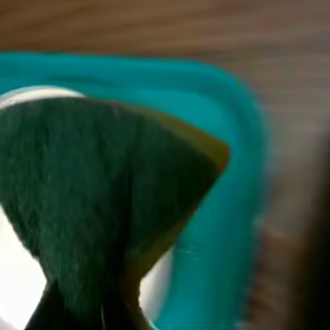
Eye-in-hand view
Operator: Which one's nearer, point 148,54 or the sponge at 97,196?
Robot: Closer: the sponge at 97,196
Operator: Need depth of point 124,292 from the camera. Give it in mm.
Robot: Depth: 85 millimeters.
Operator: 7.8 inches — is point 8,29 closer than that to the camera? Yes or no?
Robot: No
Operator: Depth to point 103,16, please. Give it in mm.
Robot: 258 millimeters from the camera.
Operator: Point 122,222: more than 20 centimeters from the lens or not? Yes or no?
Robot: No
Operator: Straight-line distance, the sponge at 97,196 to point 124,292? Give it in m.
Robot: My estimate is 0.025 meters.
